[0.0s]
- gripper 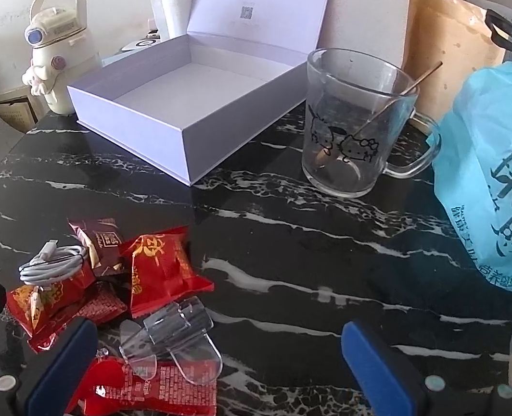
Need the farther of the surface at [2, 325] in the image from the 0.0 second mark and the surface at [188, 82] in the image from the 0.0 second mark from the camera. The surface at [188, 82] in the image from the 0.0 second mark.
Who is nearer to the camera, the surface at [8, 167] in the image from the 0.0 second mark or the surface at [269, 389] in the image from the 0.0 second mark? The surface at [269, 389] in the image from the 0.0 second mark.
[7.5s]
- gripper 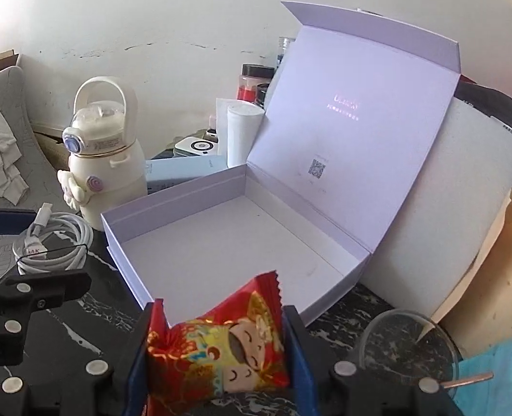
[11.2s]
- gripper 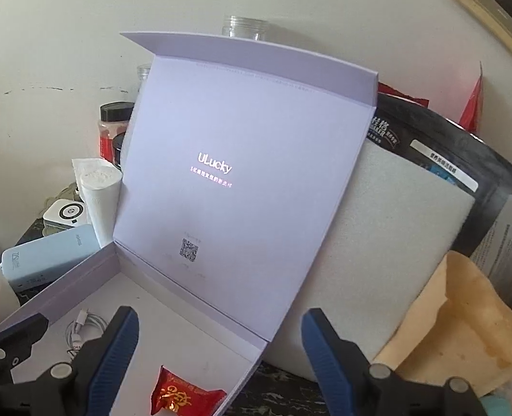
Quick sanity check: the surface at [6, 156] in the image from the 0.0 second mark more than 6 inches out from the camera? Yes.
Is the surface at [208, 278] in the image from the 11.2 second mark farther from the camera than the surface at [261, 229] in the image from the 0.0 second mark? Yes.
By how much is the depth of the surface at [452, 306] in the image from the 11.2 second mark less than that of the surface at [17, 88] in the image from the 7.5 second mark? 18.3 inches.
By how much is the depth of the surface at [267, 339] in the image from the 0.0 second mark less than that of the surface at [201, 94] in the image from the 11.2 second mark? 3.2 inches.
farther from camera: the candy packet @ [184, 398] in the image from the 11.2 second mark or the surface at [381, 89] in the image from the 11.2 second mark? The surface at [381, 89] in the image from the 11.2 second mark.
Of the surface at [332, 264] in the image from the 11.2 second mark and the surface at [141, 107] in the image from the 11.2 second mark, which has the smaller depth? The surface at [332, 264] in the image from the 11.2 second mark.
